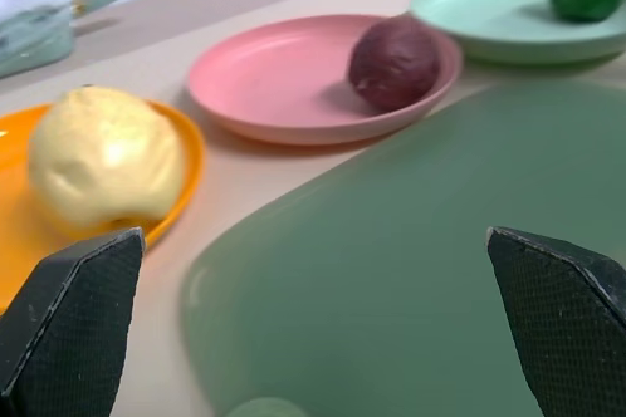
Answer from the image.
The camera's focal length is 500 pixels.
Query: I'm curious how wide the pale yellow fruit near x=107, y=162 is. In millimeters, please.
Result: about 73 millimeters
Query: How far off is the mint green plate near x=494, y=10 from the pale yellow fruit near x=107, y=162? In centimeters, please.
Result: about 39.1 centimeters
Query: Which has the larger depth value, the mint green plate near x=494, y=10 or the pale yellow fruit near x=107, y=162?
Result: the mint green plate
